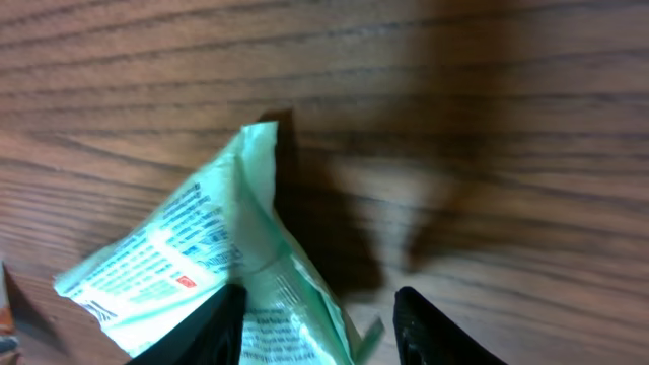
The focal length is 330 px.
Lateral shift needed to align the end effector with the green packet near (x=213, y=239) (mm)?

Estimate: 29 millimetres to the left.

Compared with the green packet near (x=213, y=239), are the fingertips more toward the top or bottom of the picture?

The fingertips are closer to the bottom edge than the green packet near (x=213, y=239).

